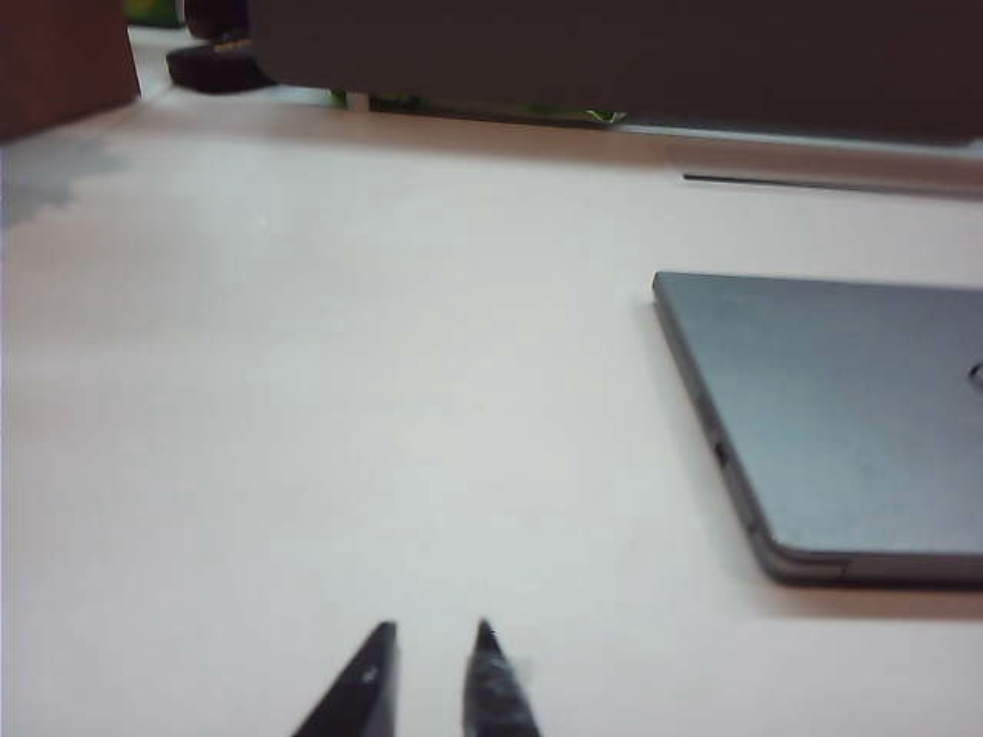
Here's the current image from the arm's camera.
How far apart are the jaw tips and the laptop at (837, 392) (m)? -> Approximately 0.302 meters.
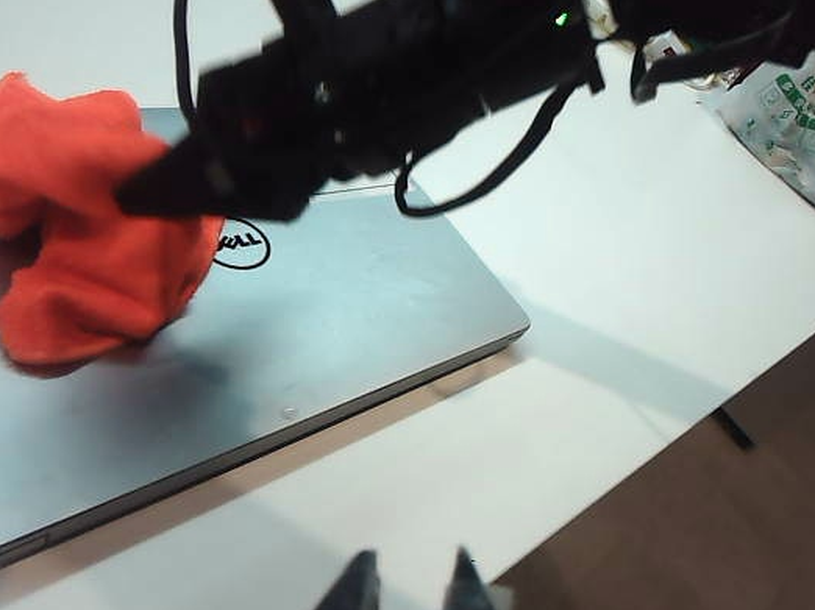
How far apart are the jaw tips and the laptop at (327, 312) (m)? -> Approximately 0.310 meters.
